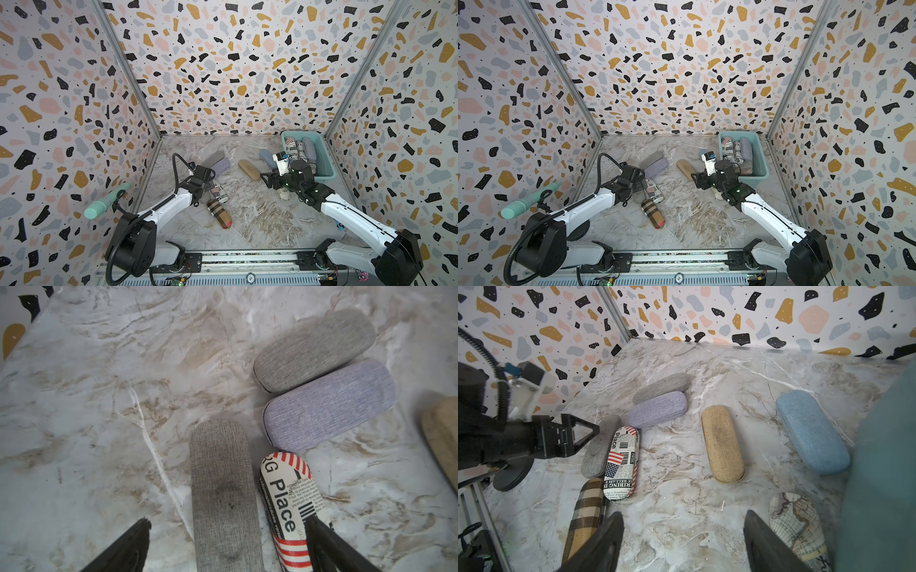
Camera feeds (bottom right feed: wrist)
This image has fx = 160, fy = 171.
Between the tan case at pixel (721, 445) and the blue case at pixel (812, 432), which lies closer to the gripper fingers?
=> the tan case
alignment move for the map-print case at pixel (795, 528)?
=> right by 143 mm, then down by 112 mm
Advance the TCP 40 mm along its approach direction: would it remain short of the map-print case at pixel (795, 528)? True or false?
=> true
